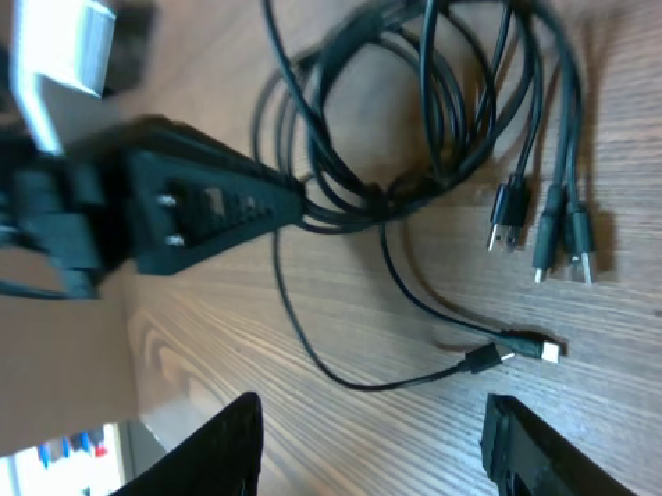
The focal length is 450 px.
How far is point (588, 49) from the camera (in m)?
0.169
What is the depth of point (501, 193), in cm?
19.4
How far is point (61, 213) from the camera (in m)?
0.182
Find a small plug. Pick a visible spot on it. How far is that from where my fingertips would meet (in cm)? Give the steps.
Where the fingertips would meet: pixel (379, 414), depth ~ 9.5 cm
Small plug: pixel (513, 195), depth ~ 19.2 cm
Forward = object depth - fingertip depth = 19.2 - 9.5 = 9.7 cm
Right of the fingertips ~ 5.7 cm
Down from the fingertips ~ -5.8 cm
Straight-line distance = sqrt(forward**2 + right**2 + down**2) = sqrt(9.7**2 + 5.7**2 + (-5.8)**2) = 12.7 cm
